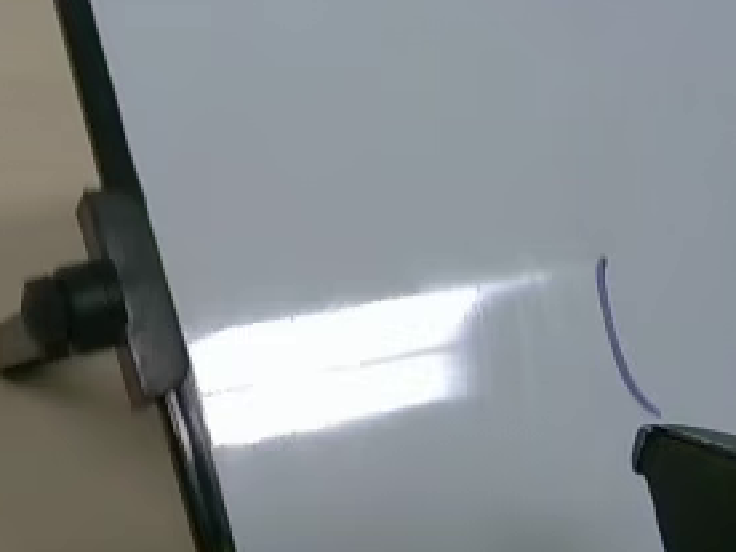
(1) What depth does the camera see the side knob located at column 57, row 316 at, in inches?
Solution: around 5.9 inches
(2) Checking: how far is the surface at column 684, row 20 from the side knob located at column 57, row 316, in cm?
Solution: around 13.5 centimetres
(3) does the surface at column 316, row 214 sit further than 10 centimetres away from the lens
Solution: yes
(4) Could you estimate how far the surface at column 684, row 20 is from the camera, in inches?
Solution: around 8.5 inches
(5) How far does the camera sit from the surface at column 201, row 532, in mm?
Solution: around 151 millimetres
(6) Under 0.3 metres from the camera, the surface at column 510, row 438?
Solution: yes
